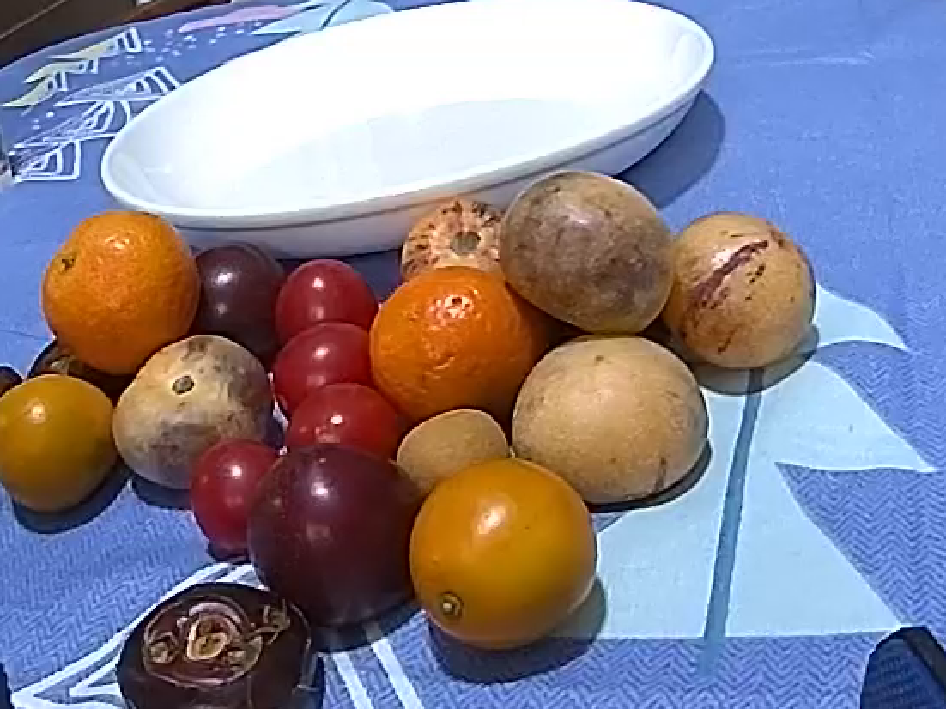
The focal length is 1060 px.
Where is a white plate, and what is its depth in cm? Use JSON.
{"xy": [327, 138], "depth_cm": 47.6}
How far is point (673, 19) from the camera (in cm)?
44.1
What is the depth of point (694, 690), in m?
0.19
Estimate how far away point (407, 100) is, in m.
0.50
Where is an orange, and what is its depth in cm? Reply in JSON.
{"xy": [115, 278], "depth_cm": 28.2}
